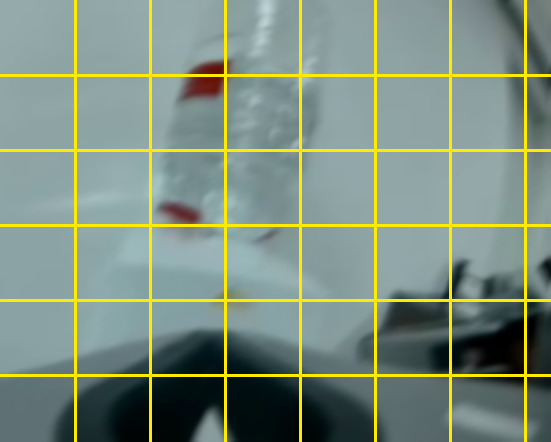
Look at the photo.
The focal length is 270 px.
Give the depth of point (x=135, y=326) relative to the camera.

29.3 cm

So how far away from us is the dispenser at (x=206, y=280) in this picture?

32.3 cm

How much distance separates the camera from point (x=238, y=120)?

37.8 cm

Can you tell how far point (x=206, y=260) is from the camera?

34.5 cm

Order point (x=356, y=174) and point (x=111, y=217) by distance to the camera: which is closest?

point (x=111, y=217)

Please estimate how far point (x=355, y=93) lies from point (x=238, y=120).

63.4 cm

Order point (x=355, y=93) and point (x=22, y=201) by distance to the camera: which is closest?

point (x=22, y=201)

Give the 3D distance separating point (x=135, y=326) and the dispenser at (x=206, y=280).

10.8 cm

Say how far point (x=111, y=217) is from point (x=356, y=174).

75.0 cm

